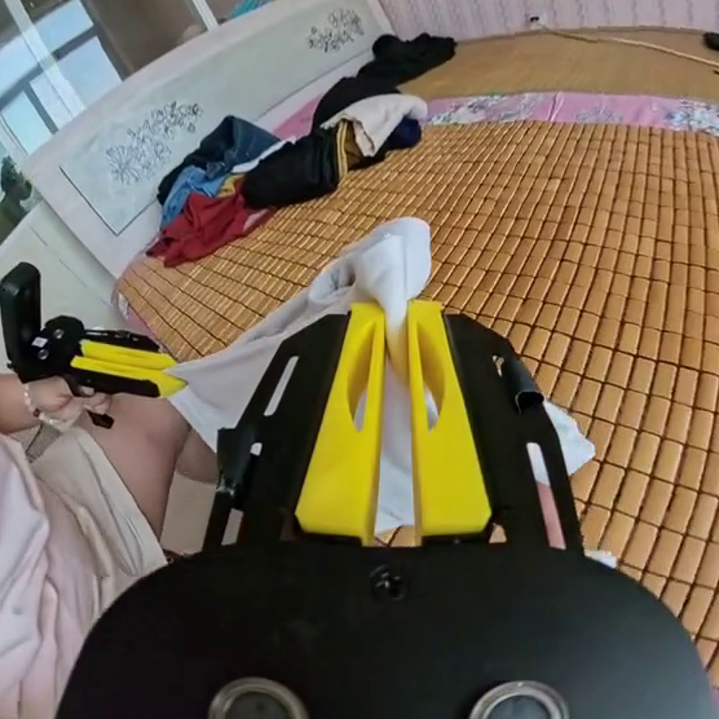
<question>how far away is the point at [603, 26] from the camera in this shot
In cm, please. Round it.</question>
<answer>Estimated at 86 cm.</answer>
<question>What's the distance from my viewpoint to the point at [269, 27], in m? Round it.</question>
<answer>The point at [269, 27] sits about 1.10 m away.</answer>
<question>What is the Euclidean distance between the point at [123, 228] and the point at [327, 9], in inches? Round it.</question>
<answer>My estimate is 54 in.</answer>
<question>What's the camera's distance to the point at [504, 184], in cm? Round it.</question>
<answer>I'd estimate 56 cm.</answer>
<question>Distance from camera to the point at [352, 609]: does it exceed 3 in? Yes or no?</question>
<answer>No.</answer>
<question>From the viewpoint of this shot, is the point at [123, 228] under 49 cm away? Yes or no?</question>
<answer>No.</answer>
